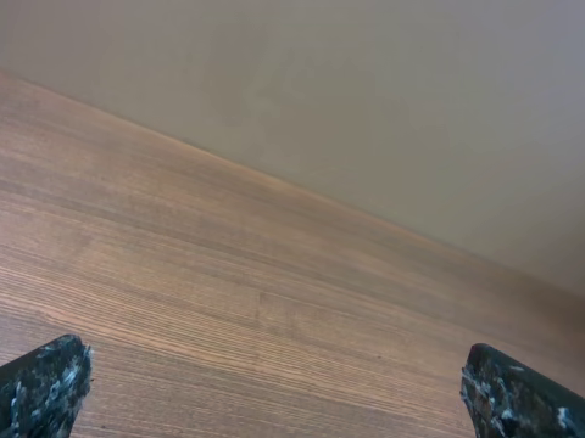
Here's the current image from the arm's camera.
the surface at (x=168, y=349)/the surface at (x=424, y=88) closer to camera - the surface at (x=168, y=349)
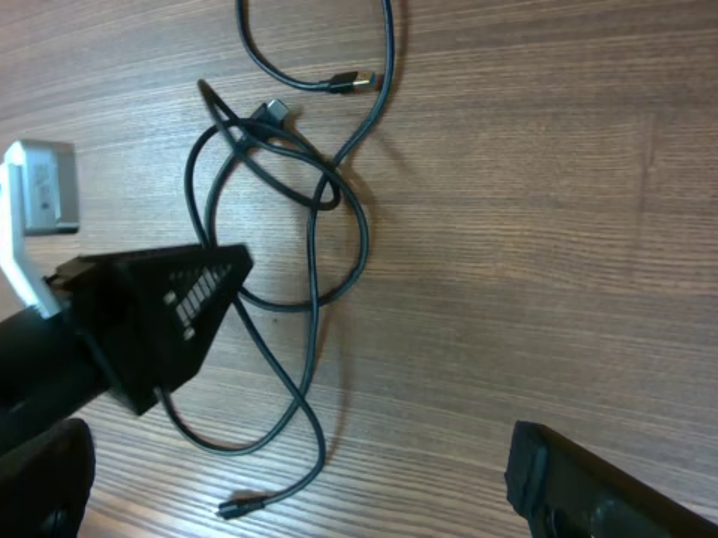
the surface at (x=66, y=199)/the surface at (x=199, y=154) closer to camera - the surface at (x=66, y=199)
